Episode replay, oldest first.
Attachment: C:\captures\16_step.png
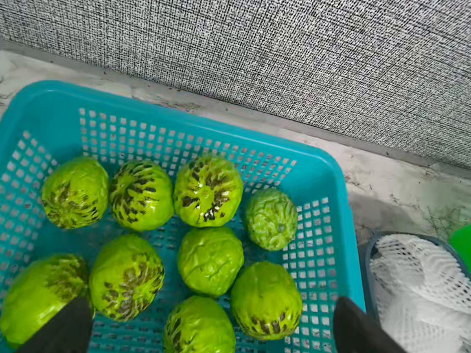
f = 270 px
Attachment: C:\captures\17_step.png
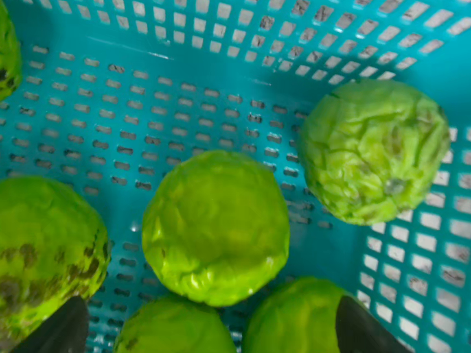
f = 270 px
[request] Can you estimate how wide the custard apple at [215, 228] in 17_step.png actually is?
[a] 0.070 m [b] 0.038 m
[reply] a
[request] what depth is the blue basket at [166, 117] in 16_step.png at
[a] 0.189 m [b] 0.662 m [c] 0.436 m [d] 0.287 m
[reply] d
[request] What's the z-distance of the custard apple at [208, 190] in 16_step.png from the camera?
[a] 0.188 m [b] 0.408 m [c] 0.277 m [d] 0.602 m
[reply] c
